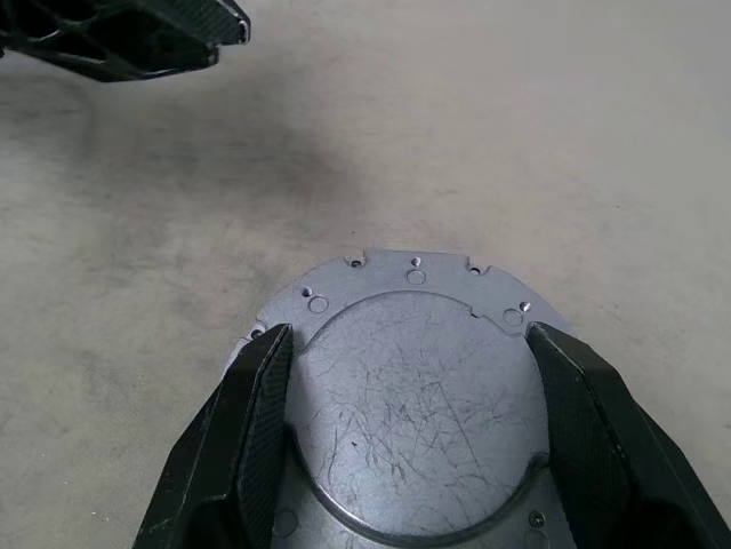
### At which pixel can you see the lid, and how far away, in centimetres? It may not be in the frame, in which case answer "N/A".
column 418, row 399, 9.2 cm

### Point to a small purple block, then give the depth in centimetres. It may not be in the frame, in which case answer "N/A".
N/A

